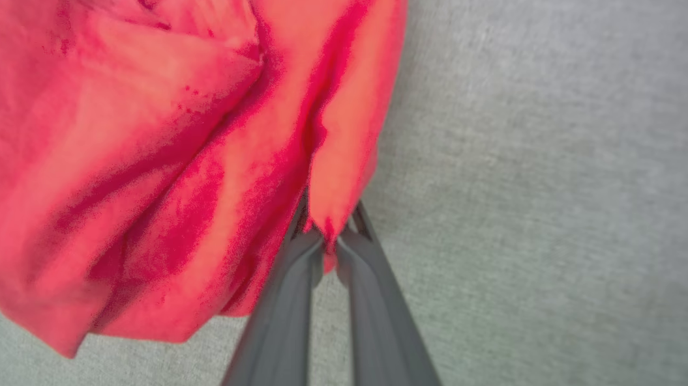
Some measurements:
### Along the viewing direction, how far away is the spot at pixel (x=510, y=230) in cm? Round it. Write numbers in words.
Twelve centimetres

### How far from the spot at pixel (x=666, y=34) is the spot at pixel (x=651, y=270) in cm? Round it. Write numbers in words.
Nine centimetres

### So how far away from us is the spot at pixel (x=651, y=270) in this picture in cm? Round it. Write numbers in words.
Eleven centimetres

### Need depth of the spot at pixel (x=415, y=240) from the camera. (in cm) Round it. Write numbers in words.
Thirteen centimetres

